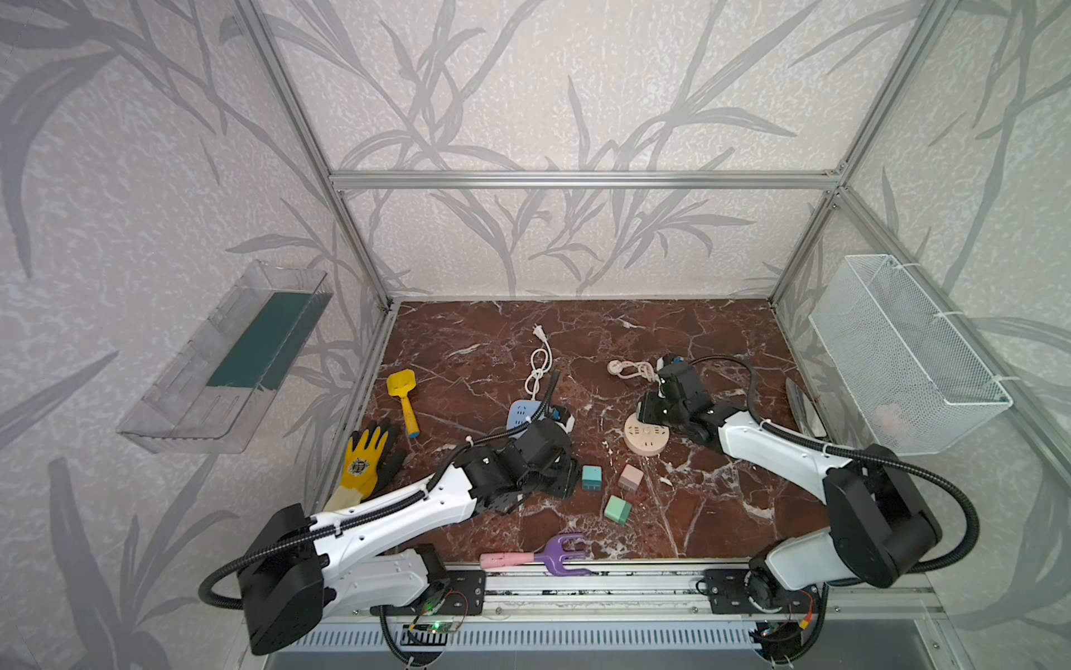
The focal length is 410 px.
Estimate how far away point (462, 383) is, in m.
1.052
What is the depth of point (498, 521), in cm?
83.8
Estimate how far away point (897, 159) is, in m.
0.839
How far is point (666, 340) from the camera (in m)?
1.150
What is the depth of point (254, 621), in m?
0.419
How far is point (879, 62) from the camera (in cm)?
80.2
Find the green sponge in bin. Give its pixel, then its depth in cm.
(265, 353), 64.1 cm
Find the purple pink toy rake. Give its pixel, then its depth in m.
(555, 554), 0.786 m
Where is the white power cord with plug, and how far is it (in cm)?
(541, 359), 109.7 cm
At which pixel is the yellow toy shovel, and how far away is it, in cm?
(399, 384), 102.6 cm
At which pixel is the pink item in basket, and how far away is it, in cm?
(888, 417), 76.1 cm
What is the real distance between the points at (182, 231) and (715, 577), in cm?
105.7
